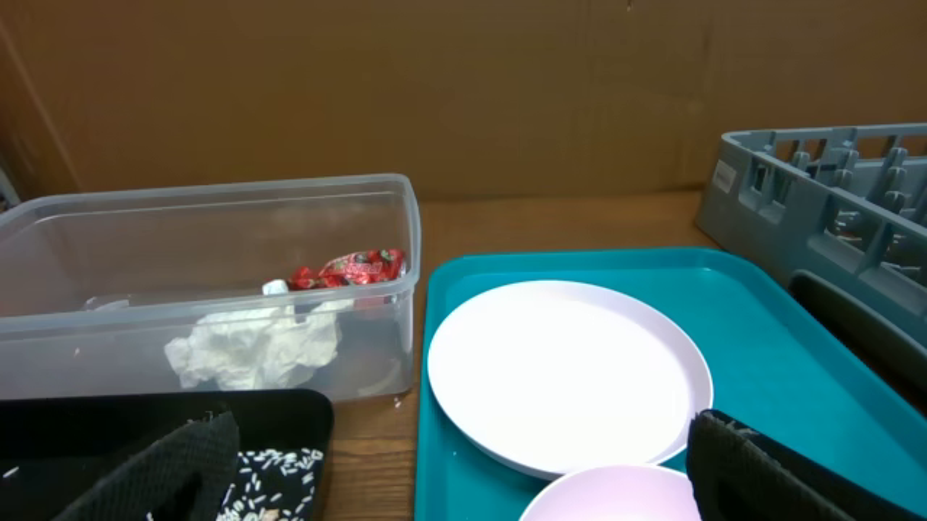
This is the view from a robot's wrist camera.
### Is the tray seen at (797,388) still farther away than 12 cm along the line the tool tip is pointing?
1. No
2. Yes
2

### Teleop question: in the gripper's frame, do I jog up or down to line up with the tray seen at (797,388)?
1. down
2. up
1

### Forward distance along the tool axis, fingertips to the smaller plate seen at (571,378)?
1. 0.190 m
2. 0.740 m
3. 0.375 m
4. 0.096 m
1

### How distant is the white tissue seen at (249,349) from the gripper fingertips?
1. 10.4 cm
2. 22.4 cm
2

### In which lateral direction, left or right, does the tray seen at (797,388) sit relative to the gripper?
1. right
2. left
1

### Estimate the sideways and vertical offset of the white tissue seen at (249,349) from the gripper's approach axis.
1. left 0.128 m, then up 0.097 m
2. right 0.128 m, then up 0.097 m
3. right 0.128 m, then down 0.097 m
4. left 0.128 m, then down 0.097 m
4

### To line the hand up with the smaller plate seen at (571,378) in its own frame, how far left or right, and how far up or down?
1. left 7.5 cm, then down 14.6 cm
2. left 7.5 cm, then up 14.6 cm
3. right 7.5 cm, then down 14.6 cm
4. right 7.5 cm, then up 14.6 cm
3

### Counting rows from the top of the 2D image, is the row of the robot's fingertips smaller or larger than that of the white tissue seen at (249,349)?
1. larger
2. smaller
1

